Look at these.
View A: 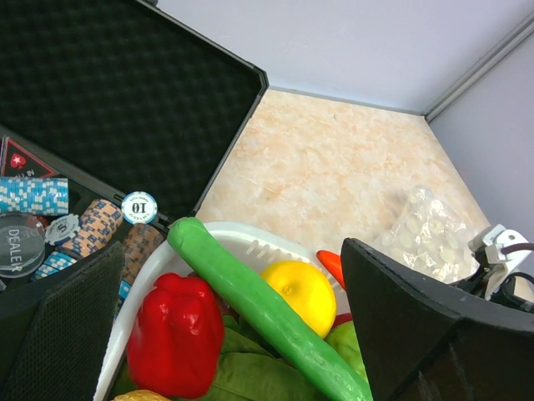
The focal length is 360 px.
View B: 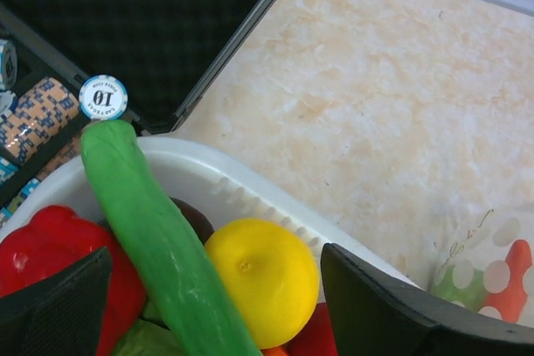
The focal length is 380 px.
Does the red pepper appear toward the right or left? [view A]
left

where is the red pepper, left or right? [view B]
left

